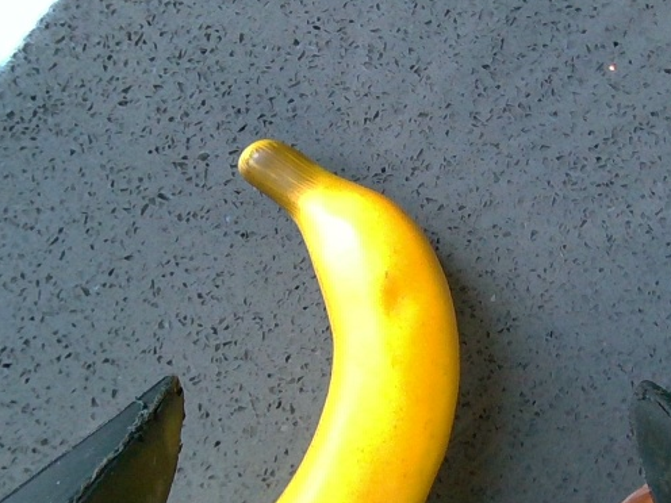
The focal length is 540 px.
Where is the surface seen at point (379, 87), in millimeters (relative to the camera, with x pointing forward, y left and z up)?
(190, -16, 57)

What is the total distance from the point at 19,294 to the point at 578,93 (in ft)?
0.677

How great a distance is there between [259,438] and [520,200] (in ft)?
0.408

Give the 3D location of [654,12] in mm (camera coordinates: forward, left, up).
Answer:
(194, -117, 88)

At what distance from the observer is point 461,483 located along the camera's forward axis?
186mm

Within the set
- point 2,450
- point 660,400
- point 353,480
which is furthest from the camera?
point 2,450

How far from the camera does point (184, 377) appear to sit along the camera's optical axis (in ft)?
0.609

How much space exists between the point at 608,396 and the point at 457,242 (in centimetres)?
7.9

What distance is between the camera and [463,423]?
187mm

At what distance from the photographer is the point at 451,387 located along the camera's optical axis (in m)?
0.153

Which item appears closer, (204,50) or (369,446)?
(369,446)

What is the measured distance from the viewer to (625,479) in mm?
186

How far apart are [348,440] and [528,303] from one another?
8.4 cm

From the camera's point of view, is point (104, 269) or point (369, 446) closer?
point (369, 446)

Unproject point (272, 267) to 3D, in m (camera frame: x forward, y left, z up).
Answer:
(0.187, 0.021, -0.006)

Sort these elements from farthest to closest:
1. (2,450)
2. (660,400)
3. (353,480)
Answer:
(2,450) > (353,480) > (660,400)

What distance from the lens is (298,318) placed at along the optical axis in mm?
187

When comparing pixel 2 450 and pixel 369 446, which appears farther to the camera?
pixel 2 450

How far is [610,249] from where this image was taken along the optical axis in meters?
0.190

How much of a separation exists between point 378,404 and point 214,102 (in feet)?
0.377

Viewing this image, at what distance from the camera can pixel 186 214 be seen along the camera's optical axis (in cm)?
18.7

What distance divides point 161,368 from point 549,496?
0.475 ft

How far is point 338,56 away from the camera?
190 mm
